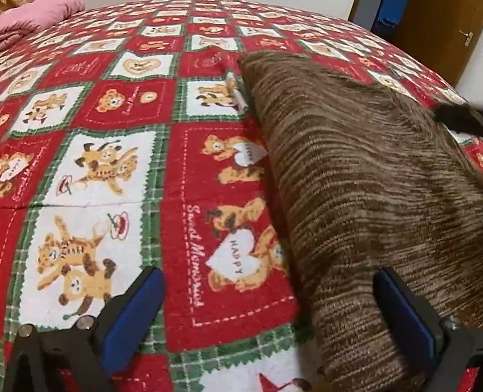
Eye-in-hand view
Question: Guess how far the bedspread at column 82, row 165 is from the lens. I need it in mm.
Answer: ~146 mm

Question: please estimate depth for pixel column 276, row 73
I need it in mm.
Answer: ~168 mm

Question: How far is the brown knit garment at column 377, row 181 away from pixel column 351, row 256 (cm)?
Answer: ~4.3 cm

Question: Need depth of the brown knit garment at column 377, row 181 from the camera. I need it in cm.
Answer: ~10.7 cm

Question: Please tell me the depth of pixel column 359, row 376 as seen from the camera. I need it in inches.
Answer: ~2.4 in

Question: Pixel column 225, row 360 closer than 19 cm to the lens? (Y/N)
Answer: Y

